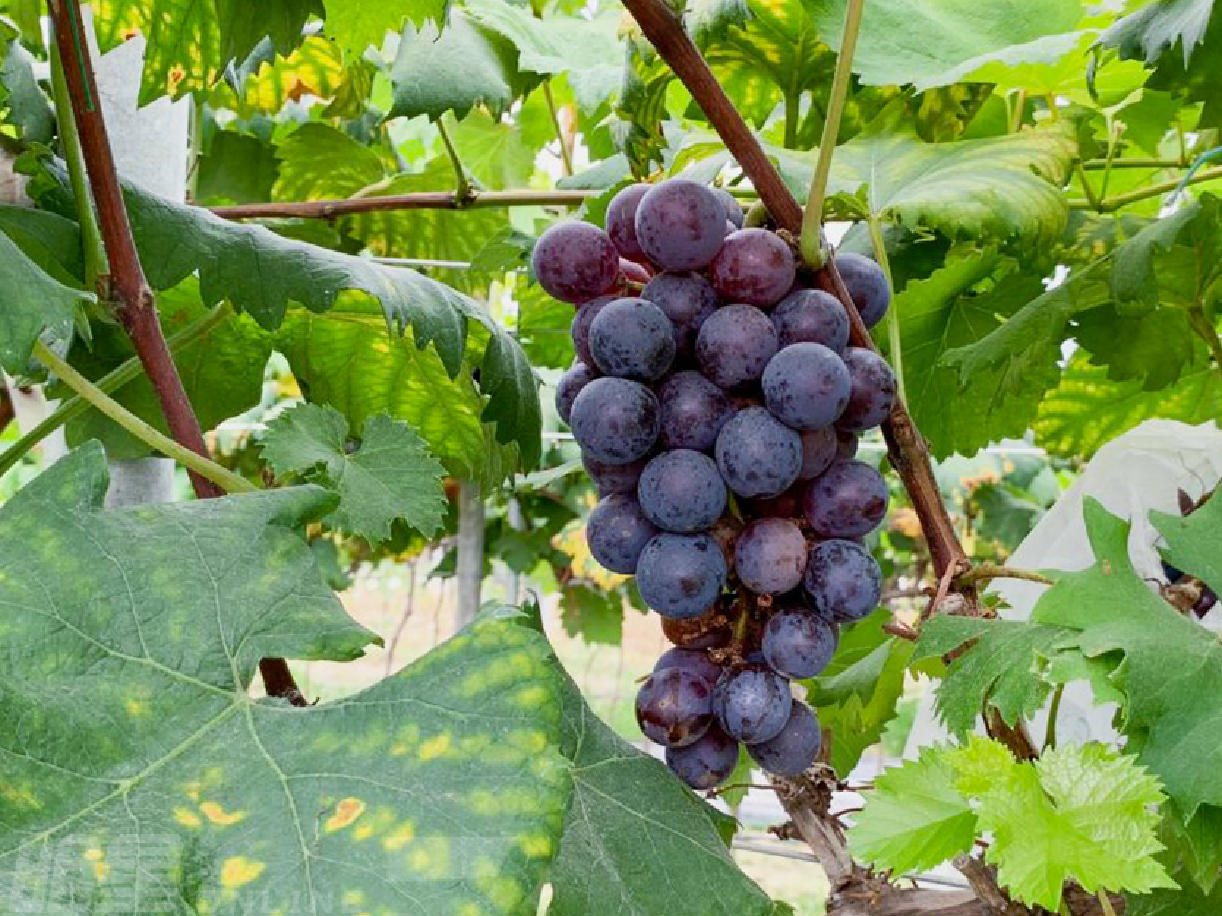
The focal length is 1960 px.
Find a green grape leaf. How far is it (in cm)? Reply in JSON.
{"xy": [360, 468], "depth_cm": 61.8}
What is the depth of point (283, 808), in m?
0.425
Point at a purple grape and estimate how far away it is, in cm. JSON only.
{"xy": [679, 226], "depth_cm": 50.1}
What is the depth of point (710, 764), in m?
0.525
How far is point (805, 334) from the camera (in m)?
0.509
